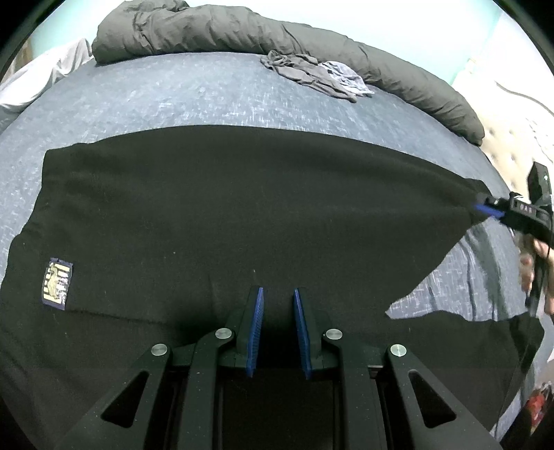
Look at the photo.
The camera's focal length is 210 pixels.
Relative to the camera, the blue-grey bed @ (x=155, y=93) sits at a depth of 255 mm.
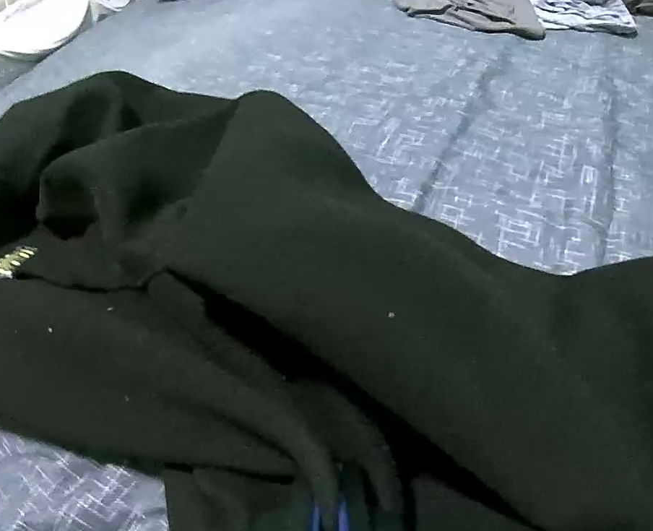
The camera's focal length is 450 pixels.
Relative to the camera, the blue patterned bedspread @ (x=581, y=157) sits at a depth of 259 mm.
